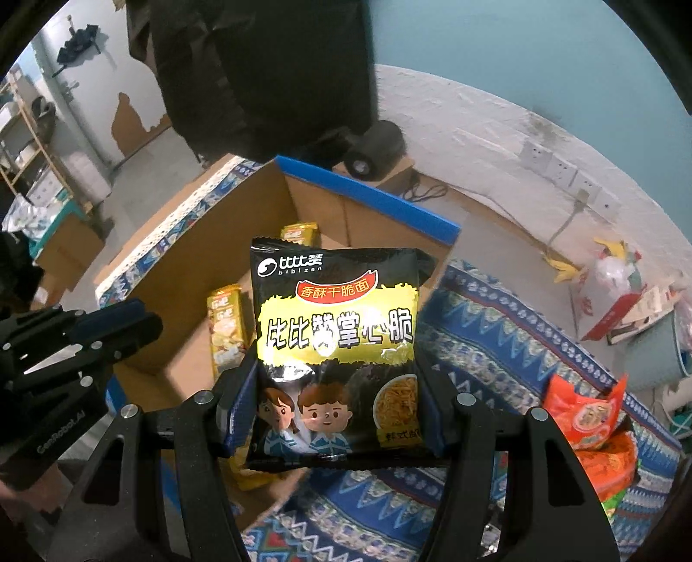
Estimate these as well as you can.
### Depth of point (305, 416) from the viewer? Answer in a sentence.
I'd estimate 3.4 in.

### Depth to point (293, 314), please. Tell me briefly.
Around 4.0 in.

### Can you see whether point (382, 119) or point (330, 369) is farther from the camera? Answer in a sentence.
The farther one is point (382, 119).

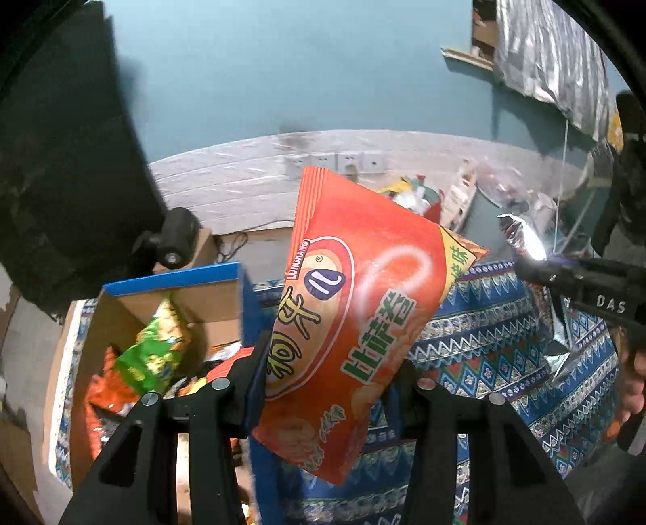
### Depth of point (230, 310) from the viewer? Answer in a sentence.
I'd estimate 12.3 in.

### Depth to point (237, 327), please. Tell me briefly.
Around 12.8 in.

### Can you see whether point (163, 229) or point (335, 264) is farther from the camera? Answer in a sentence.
The farther one is point (163, 229).

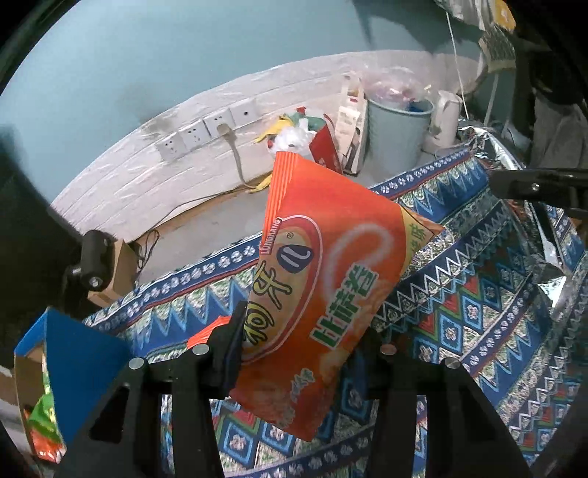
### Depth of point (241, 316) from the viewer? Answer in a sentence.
I'd estimate 3.9 in.

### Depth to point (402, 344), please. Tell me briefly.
Around 6.7 in.

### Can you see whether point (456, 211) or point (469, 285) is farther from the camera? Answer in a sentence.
The farther one is point (456, 211).

